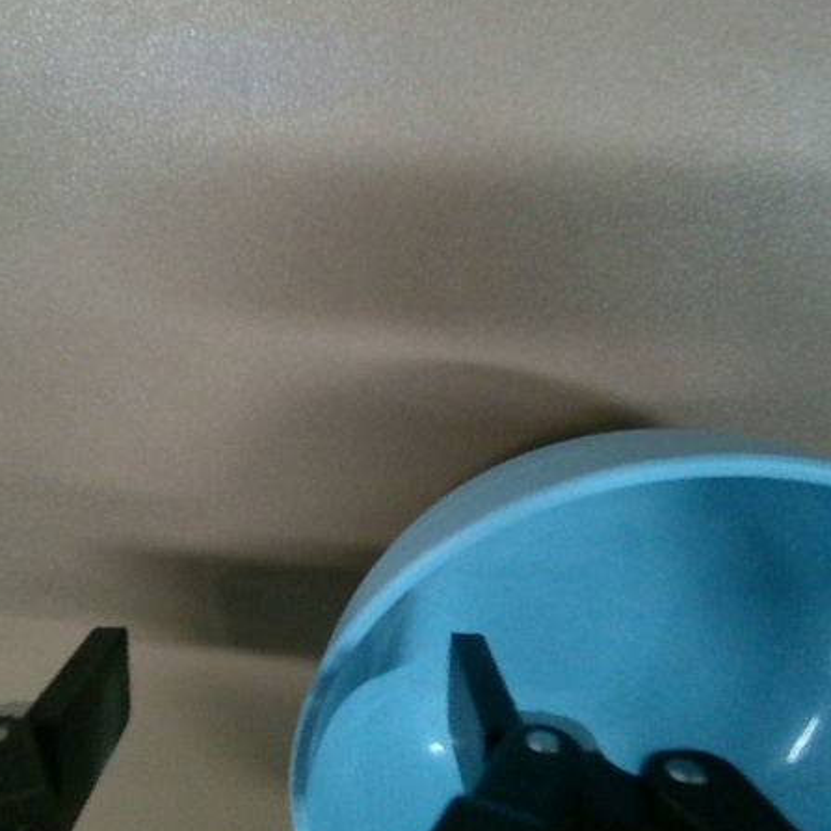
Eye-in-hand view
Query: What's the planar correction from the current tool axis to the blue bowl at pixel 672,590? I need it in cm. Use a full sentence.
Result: The in-plane displacement from the gripper axis to the blue bowl at pixel 672,590 amounts to 9.0 cm right and 2.0 cm up.
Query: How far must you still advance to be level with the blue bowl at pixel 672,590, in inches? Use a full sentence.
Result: The remaining forward travel before the fingers are even with the blue bowl at pixel 672,590 is 0.2 in.
